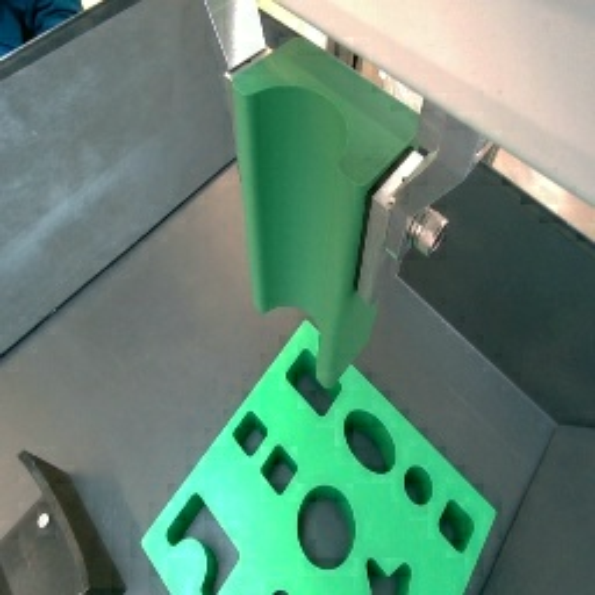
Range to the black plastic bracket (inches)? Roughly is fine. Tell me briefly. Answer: The distance between the lens and the black plastic bracket is 14 in.
